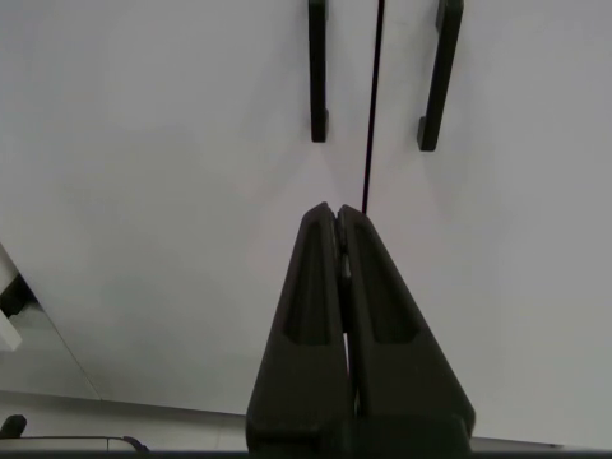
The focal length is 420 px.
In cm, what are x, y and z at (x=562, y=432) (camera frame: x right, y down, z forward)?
(37.8, 30.0, 60.7)

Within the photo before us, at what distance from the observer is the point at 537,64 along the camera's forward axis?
0.285 metres

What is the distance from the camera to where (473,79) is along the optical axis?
295mm

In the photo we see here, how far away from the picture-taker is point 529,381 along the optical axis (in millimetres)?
531

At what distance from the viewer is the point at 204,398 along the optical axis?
62.9cm

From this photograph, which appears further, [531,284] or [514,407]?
[514,407]

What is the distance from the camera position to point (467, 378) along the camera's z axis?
1.751 feet

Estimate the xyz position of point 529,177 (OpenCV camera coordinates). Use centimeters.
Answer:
(18.6, -4.3, 34.3)

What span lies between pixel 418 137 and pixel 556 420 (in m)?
0.508

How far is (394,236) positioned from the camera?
15.56 inches

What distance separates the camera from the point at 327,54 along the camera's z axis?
11.48 inches

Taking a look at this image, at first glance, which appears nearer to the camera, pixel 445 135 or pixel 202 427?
pixel 445 135

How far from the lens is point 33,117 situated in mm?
344

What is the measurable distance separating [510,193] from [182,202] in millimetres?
292

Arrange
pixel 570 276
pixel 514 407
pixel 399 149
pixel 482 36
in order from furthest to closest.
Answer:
pixel 514 407 → pixel 570 276 → pixel 399 149 → pixel 482 36

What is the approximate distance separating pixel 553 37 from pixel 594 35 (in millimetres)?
25

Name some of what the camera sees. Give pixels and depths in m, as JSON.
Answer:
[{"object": "cabinet doors", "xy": [156, 191], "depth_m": 0.383}]

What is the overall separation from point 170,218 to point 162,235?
0.083ft
